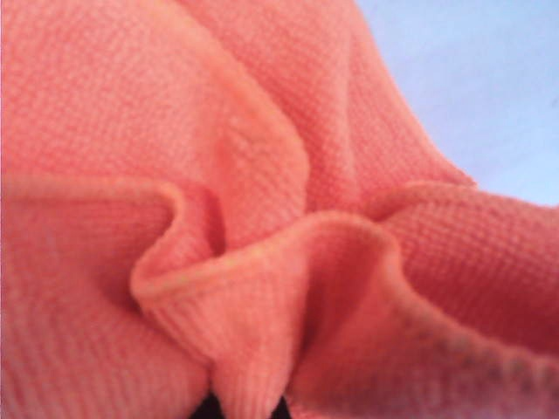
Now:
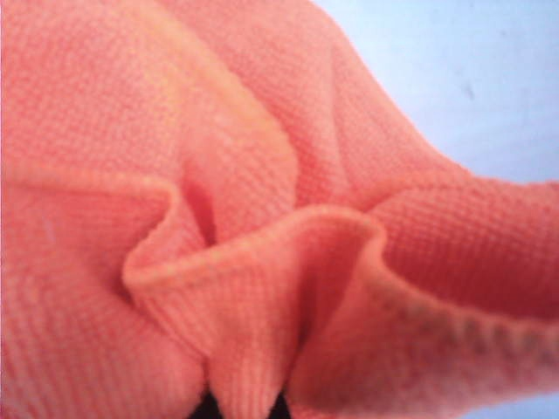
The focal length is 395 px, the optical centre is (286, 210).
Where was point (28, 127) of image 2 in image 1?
moved
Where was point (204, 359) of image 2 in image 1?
moved
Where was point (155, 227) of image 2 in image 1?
moved
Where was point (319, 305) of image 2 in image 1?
moved
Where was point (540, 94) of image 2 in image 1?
out of view
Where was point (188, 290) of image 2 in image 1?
moved
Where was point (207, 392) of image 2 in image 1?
moved
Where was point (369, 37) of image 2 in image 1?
out of view
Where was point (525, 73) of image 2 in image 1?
out of view
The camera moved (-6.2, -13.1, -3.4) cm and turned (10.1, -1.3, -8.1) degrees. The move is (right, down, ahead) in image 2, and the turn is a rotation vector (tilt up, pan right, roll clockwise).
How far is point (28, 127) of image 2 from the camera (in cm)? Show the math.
Match in image 1: it moved, so can't triangulate
Depth by eye ~ 7.9 cm
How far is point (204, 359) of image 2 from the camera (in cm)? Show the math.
Match in image 1: it moved, so can't triangulate
Depth by eye ~ 7.8 cm
